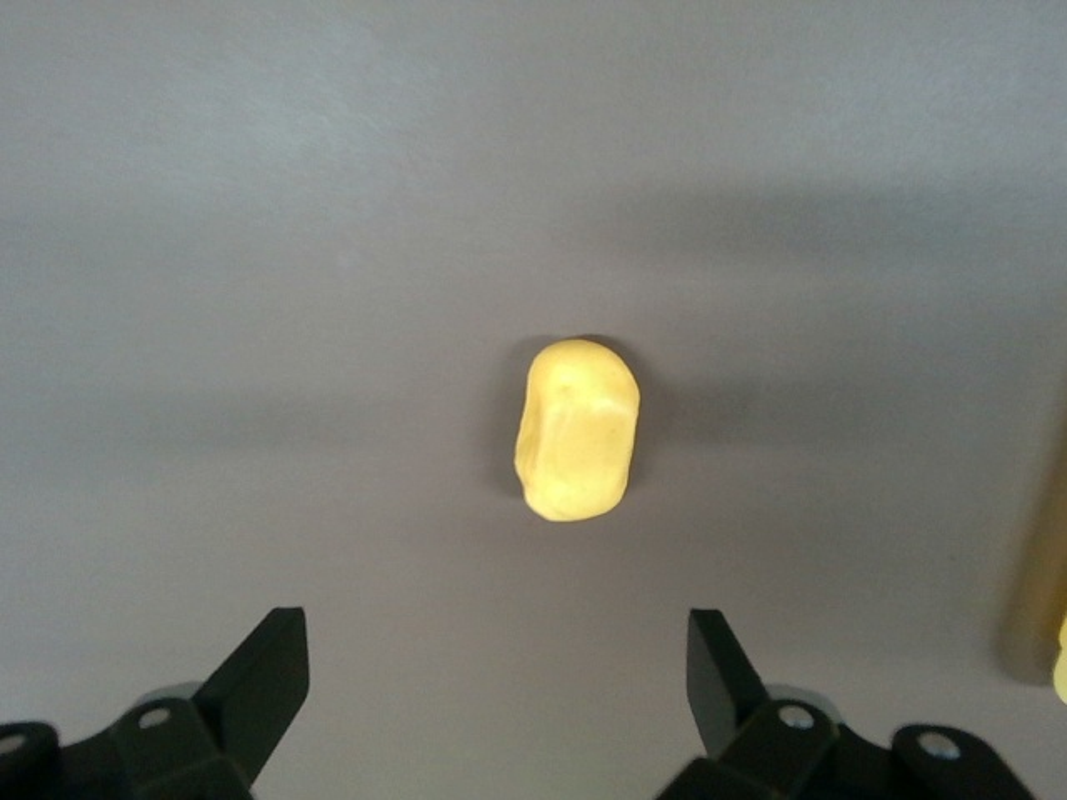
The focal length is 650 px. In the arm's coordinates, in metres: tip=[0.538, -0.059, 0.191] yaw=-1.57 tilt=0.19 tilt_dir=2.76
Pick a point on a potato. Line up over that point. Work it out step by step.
Potato: pixel (579, 430)
Spot straight below the gripper: (537, 459)
Error right in the image ~ 0.020 m
Error up in the image ~ 0.015 m
Image right, in the arm's axes = (cos(yaw), sin(yaw)) = (cos(-1.57), sin(-1.57)) = (0.001, -1.000)
Image up, in the arm's axes = (-sin(yaw), cos(yaw)) = (1.000, 0.001)
Move = error right * image right + error up * image up = 0.020 * (0.001, -1.000) + 0.015 * (1.000, 0.001) = (0.015, -0.020) m
Goal = tip + move = (0.538, -0.059) + (0.015, -0.020) = (0.553, -0.079) m
Distance to move = sqrt(0.015**2 + (-0.020)**2) = 0.025 m
Lined up before moving (within 0.02 m)? 0.025 >= 0.02, so no
